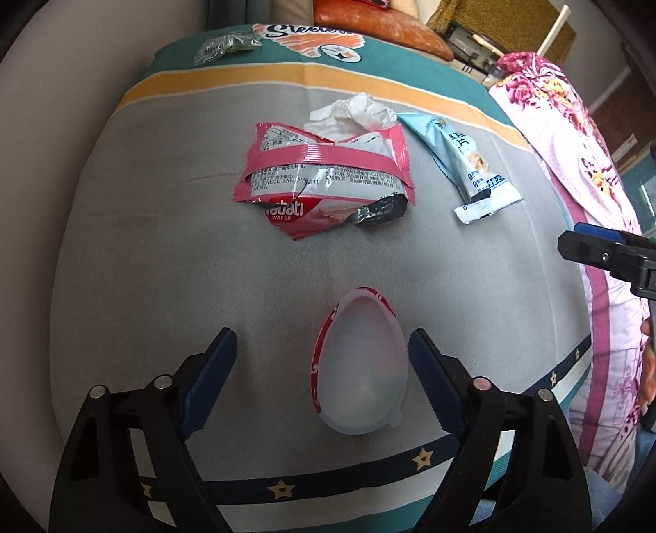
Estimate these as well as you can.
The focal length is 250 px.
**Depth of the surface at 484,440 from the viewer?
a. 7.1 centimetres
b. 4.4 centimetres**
b

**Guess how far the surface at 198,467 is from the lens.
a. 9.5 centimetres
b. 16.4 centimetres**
a

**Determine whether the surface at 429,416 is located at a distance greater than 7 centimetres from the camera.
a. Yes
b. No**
a

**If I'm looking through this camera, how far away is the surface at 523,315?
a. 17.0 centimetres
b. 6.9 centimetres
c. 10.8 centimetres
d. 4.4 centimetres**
a

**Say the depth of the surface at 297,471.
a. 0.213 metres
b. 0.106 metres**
b

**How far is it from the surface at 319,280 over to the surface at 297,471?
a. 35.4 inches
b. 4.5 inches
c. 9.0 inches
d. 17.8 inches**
b

